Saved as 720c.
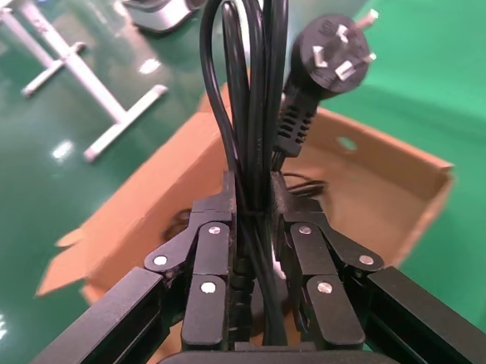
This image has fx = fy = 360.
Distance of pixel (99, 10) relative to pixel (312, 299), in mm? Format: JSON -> {"result_mm": 2741}
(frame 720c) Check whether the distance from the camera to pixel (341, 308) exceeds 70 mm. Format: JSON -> {"result": true}
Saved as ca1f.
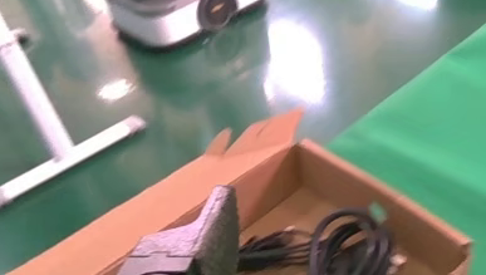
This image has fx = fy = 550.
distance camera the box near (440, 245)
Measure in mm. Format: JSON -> {"result_mm": 366}
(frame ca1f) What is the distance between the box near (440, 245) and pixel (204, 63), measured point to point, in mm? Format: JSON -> {"result_mm": 1848}
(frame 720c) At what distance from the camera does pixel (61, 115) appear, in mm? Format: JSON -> {"result_mm": 1833}
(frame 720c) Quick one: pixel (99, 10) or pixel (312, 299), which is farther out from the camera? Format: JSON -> {"result": "pixel (99, 10)"}
